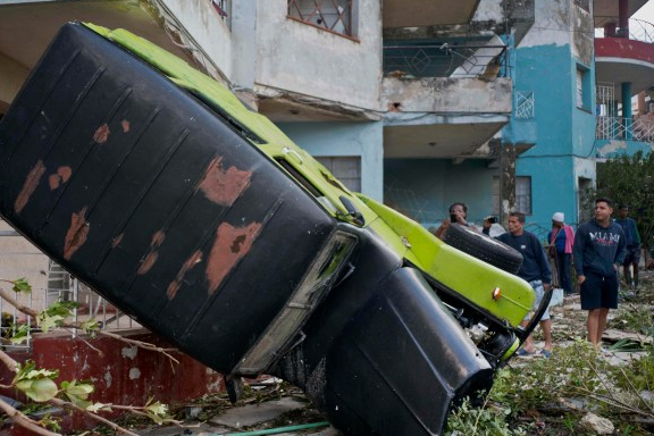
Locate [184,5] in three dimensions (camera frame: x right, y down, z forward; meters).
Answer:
(-1.40, -2.10, 5.92)

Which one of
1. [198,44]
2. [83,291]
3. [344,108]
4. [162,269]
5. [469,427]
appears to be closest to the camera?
[162,269]

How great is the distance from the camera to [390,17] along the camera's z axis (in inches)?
526

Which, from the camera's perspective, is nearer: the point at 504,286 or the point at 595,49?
the point at 504,286

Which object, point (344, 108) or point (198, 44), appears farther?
point (344, 108)

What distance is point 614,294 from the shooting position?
6278 millimetres

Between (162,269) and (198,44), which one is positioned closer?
(162,269)

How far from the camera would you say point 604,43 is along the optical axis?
21.2m

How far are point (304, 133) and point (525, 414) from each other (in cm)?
671

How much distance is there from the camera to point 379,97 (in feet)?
34.3

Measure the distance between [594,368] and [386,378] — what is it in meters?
2.01

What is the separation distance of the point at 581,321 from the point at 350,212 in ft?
24.1

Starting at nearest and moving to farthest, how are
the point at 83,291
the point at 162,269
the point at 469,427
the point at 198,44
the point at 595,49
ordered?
the point at 162,269 → the point at 469,427 → the point at 83,291 → the point at 198,44 → the point at 595,49

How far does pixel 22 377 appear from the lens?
77.5 inches

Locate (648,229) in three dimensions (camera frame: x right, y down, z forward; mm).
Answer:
(7433, 268, 14678)

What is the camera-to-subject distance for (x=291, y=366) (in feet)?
11.2

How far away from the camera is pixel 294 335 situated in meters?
3.17

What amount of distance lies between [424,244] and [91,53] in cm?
231

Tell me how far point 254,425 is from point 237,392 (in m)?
0.96

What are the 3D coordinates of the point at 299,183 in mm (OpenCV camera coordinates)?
(-136, -168, 2957)

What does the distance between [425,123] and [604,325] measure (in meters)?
5.25

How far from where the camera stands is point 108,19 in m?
5.08

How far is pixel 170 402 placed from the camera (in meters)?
4.43
